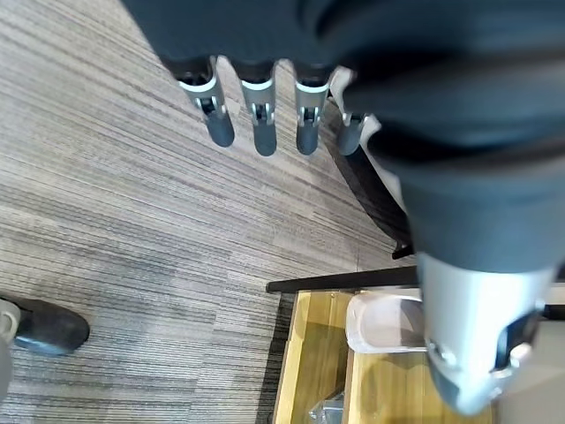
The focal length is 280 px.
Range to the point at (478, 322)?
88 mm
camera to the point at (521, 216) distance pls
66 mm
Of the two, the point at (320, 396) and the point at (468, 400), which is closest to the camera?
The point at (468, 400)
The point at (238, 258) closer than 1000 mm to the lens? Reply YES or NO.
YES
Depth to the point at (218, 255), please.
580 mm
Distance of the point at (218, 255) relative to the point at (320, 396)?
336 mm
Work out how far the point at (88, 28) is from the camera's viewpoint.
552 mm
